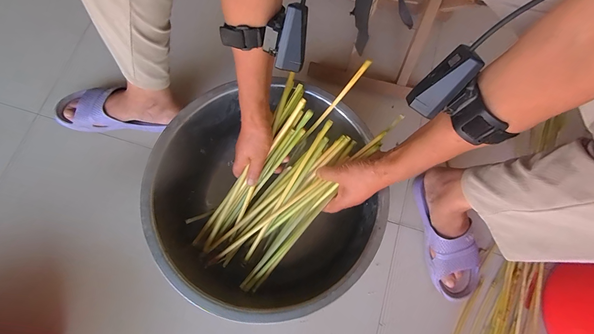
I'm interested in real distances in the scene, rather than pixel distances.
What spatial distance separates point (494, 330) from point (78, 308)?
807 mm

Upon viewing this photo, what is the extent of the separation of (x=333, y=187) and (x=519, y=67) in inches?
10.46

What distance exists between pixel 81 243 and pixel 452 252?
2.448ft

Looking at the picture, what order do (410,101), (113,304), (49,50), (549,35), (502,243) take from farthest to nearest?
(49,50)
(113,304)
(502,243)
(410,101)
(549,35)

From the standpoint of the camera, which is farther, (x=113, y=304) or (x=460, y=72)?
(x=113, y=304)

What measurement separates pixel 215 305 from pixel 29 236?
0.455 metres

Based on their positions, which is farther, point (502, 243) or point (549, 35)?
point (502, 243)

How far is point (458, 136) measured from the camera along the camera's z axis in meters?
0.290

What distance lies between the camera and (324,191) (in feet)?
1.469

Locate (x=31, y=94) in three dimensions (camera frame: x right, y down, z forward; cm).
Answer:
(-69.5, -19.0, 73.7)

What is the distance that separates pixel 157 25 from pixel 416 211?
0.566 metres

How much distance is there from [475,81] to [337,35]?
51.4cm

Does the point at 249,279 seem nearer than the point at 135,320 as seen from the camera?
Yes

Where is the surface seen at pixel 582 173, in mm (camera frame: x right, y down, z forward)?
(282, 7, 278)

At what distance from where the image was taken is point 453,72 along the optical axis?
264 mm

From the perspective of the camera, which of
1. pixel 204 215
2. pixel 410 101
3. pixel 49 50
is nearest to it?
pixel 410 101

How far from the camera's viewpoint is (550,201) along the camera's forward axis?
303 millimetres

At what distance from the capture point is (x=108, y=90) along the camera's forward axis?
0.579 metres

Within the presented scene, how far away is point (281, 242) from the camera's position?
46.3 centimetres

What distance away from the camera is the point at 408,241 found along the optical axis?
1.877 feet

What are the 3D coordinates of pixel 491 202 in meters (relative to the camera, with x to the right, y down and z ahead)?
(0.279, 0.050, 0.403)

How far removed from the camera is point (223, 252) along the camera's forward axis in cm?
47.5

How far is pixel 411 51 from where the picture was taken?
0.579 m
